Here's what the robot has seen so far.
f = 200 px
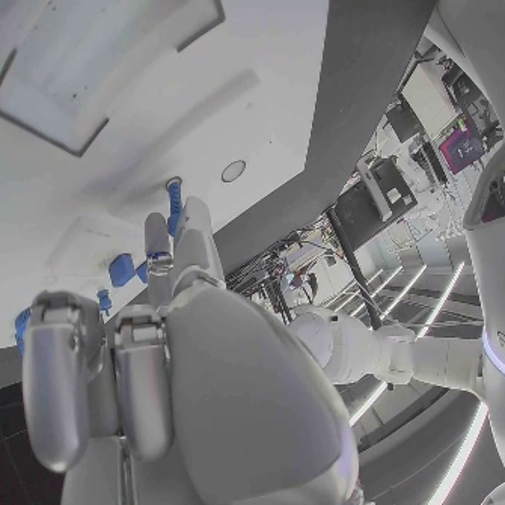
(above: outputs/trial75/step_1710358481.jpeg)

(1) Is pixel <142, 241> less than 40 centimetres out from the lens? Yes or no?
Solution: yes
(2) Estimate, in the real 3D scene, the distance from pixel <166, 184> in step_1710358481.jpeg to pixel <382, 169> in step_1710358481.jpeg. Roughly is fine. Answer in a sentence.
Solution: They're about 154 centimetres apart.
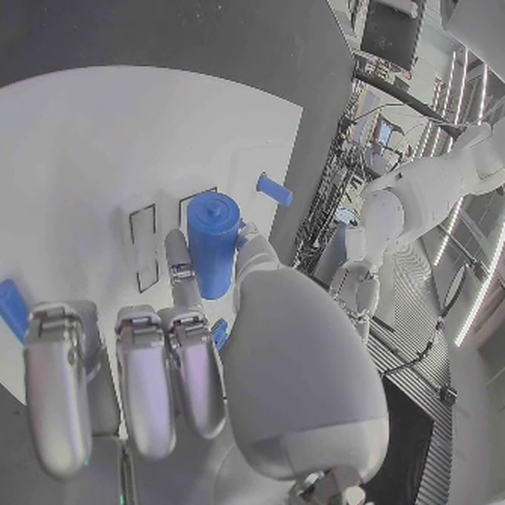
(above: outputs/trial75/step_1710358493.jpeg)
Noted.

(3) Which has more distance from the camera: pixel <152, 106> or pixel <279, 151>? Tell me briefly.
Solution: Farther: pixel <279, 151>
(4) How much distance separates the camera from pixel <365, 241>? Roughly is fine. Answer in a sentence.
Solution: I'd estimate 32 centimetres.
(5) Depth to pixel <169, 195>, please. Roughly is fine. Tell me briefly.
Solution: Somewhere near 14 centimetres.
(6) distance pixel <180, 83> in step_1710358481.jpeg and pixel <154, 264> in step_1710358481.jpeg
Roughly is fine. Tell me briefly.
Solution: Approximately 8 centimetres.
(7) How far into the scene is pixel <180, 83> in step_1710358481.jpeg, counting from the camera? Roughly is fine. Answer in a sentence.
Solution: I'd estimate 8 centimetres.
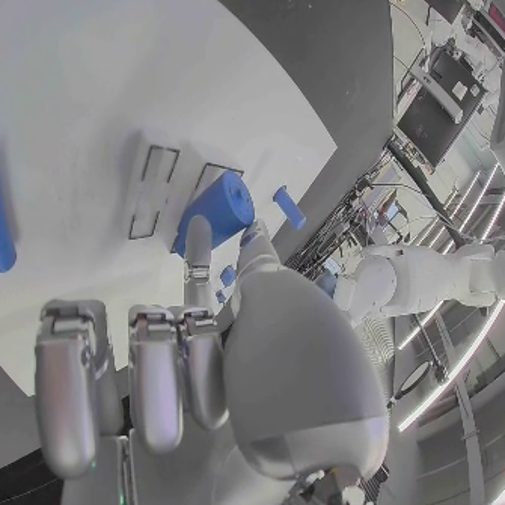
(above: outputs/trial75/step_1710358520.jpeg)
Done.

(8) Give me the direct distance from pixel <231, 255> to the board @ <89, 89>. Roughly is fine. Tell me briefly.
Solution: Best guess: 23 centimetres.
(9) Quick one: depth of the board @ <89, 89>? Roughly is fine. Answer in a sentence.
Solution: It's about 6 centimetres away.
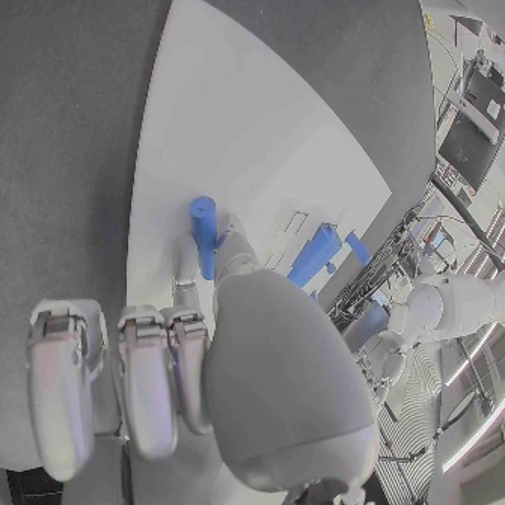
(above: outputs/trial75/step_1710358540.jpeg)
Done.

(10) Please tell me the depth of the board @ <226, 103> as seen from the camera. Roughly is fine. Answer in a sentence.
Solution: The camera is 9 centimetres from the board @ <226, 103>.
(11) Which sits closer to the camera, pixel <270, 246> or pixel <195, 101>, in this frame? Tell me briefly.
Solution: Pixel <195, 101>.
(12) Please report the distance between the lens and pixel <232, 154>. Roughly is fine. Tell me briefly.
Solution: Looks like 11 centimetres.
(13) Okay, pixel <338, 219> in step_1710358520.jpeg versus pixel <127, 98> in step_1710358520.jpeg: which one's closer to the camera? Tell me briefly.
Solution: Pixel <127, 98> in step_1710358520.jpeg, it seems.
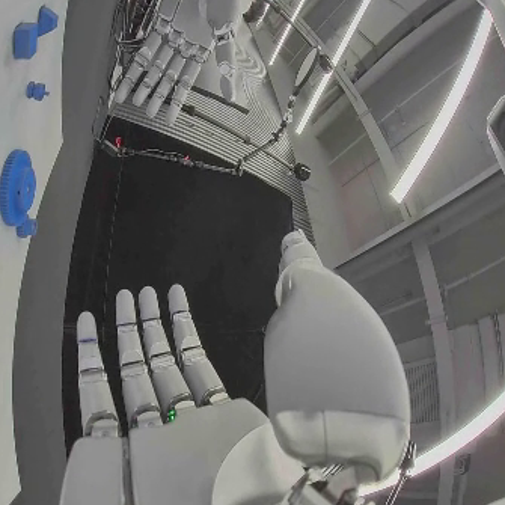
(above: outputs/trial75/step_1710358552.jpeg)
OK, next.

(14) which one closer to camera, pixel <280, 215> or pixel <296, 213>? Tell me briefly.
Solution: Pixel <280, 215>, by the look of it.
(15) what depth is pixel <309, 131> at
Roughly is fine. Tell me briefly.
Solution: 302 centimetres from the camera.
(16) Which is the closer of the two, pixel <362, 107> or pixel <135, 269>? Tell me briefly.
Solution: Pixel <135, 269>, by the look of it.
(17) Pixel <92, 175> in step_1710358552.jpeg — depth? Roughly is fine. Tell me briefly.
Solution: 73 centimetres, roughly.
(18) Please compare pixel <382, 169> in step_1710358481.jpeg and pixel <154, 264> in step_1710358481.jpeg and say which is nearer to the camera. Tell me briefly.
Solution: Pixel <154, 264> in step_1710358481.jpeg.
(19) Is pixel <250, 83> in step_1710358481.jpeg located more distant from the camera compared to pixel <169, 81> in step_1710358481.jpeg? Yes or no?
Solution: yes
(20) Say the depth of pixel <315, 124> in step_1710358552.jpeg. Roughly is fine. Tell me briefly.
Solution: Depth: 308 centimetres.
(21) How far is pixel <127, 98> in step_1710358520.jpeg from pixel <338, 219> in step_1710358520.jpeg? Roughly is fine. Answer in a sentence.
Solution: I get 71 centimetres.
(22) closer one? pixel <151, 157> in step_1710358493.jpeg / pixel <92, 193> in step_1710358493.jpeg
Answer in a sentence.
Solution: Pretty sure it's pixel <92, 193> in step_1710358493.jpeg.
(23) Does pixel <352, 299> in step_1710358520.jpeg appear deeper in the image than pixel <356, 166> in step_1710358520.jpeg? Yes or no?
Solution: no
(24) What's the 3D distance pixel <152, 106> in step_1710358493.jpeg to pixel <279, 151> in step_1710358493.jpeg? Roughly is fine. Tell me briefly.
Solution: Around 20 centimetres, point to point.
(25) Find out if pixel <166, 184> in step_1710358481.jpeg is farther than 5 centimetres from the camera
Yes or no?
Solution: yes
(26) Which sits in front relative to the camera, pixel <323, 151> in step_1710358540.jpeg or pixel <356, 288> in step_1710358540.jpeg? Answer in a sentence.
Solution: Pixel <323, 151> in step_1710358540.jpeg is nearer.
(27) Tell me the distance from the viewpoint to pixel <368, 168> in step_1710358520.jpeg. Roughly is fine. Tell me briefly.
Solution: Depth: 57 centimetres.
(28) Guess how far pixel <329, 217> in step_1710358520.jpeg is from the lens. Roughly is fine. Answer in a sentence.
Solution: I'd estimate 65 centimetres.
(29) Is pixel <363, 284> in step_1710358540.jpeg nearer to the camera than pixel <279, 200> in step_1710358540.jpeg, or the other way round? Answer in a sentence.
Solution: Pixel <279, 200> in step_1710358540.jpeg is closer.
